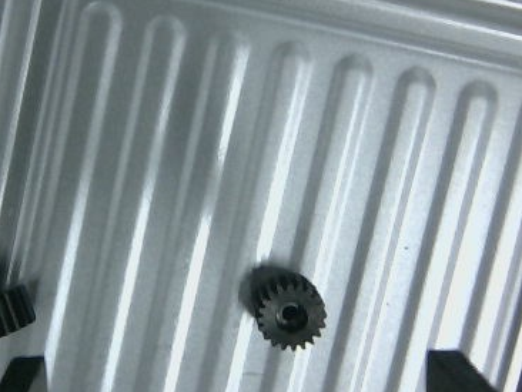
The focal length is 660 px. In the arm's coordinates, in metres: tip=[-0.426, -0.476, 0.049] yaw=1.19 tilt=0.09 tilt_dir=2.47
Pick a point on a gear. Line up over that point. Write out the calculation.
Gear: pixel (290, 312)
Spot straight below the gripper: (216, 305)
Gap right in the image ≈ 0.023 m
Gap up in the image ≈ -0.001 m
Image right, in the arm's axes = (cos(yaw), sin(yaw)) = (cos(1.19), sin(1.19)) = (0.372, 0.928)
Image up, in the arm's axes = (-sin(yaw), cos(yaw)) = (-0.928, 0.372)
Move = gap right · image right + gap up · image up = 0.023 · (0.372, 0.928) + (-0.001) · (-0.928, 0.372) = (0.009, 0.021) m
Goal = tip + move = (-0.426, -0.476) + (0.009, 0.021) = (-0.417, -0.455) m
Length of the move = √(0.009² + 0.021²) = 0.023 m
Lined up before moving (within 0.02 m)? 0.023 ≥ 0.02, so no
